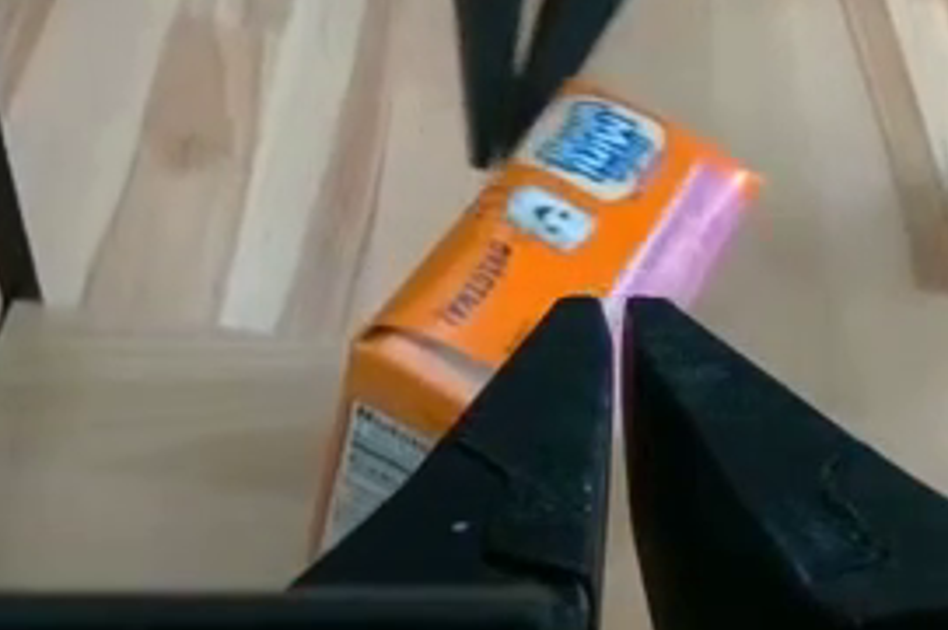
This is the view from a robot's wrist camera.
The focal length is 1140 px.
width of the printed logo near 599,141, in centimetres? 2.1
